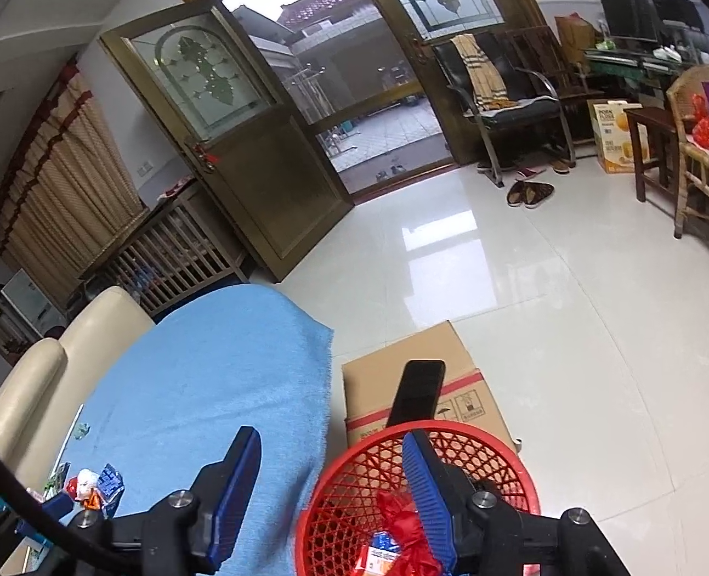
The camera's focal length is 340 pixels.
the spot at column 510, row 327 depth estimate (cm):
108.5
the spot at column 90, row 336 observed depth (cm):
85.6
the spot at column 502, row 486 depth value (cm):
26.7
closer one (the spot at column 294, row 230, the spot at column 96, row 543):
spot at column 96, row 543
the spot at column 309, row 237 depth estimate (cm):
232.1
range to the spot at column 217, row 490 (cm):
7.4
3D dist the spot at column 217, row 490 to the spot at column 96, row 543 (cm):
3.9
